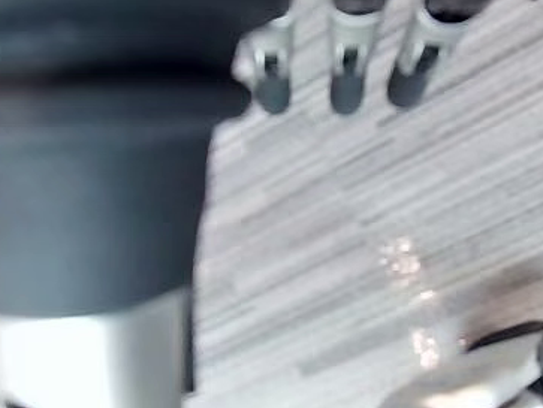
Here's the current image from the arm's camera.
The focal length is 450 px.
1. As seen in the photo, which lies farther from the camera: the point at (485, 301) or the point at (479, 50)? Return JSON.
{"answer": "point at (479, 50)"}
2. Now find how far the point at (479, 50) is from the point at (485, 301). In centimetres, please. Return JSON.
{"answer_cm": 34.9}
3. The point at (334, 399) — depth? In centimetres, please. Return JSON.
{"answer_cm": 58.2}
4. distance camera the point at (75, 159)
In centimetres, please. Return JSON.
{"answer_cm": 5.2}
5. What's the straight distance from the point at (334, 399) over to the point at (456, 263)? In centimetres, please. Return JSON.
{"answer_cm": 23.8}
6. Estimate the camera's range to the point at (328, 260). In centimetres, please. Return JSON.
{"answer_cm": 63.5}
